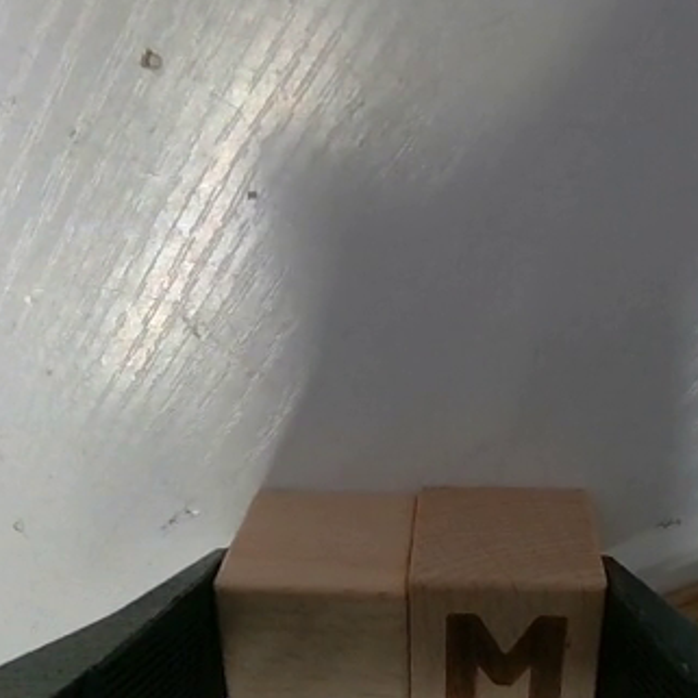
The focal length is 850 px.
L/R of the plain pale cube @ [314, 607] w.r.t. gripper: left
